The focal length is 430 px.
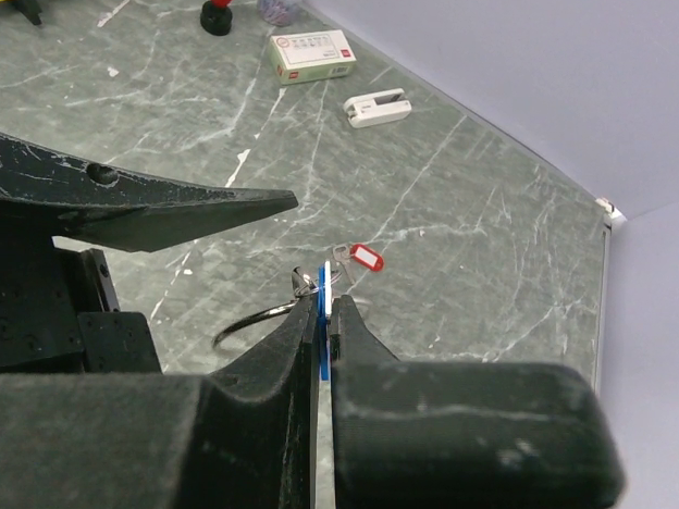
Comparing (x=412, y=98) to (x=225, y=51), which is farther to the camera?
(x=412, y=98)

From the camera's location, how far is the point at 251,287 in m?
0.49

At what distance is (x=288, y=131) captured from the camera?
0.57 meters

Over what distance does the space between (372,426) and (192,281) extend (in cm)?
46.3

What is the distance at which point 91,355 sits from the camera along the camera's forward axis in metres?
0.15

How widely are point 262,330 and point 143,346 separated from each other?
0.31 m

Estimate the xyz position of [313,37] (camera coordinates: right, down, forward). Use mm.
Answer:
(-35, -302, 589)

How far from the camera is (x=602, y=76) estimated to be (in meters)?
0.60

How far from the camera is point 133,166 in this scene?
0.48 metres

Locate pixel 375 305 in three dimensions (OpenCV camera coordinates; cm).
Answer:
(4.6, 6.4, 54.0)

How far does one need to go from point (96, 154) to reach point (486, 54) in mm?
558

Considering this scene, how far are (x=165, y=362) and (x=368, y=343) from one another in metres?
0.39

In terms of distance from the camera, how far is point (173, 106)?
0.52 meters

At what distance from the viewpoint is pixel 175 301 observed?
1.483ft

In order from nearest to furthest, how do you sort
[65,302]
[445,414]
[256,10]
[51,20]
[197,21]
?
[445,414] → [65,302] → [51,20] → [197,21] → [256,10]

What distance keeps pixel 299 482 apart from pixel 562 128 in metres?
0.78

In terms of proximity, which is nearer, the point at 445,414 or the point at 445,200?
the point at 445,414

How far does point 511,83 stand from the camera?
2.194 ft

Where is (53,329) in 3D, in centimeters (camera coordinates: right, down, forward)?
(-8.7, 2.3, 13.1)

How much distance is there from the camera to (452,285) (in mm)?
593

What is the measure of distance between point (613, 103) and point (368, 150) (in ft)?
1.25

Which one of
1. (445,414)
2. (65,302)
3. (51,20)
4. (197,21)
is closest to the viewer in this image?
(445,414)

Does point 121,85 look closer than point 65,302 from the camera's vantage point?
No
